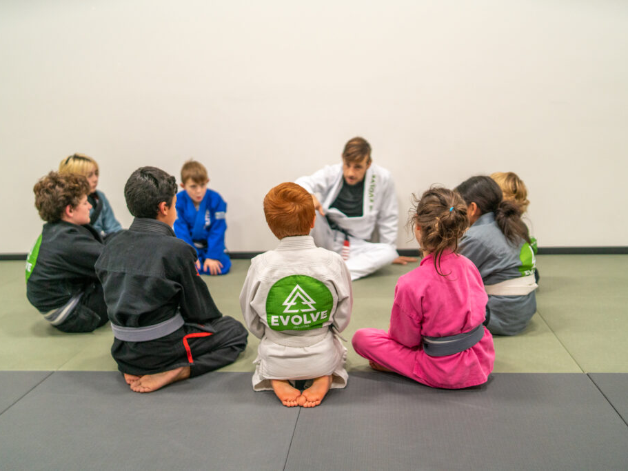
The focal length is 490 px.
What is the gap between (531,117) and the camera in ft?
12.5

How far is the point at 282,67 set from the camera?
3868 mm

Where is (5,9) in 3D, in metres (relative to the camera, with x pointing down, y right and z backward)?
(-1.84, -2.50, -3.99)

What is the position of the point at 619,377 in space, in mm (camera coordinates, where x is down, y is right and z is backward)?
(647, 1392, -2224)

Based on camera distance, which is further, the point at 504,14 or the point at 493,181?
the point at 504,14

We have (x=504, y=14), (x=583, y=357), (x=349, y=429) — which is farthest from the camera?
(x=504, y=14)

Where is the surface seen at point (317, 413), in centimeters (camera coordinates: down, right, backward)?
(75, 1, -206)

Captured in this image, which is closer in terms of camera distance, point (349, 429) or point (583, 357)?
point (349, 429)

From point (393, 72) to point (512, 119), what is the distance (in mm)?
1001

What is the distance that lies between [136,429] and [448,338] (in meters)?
1.36

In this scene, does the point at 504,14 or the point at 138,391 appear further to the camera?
the point at 504,14

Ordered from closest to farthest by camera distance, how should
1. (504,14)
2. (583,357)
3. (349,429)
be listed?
(349,429) < (583,357) < (504,14)

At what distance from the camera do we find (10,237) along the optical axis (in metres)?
4.42

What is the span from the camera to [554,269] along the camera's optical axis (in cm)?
371

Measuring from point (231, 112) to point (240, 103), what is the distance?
10cm

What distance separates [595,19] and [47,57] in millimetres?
4299

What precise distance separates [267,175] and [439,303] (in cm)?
237

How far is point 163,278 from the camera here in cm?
218

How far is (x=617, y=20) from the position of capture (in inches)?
142

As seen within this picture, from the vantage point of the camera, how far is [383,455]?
1.80 meters

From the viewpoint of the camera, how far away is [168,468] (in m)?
1.79

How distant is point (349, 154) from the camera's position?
352cm

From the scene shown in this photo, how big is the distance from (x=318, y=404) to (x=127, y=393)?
906 millimetres
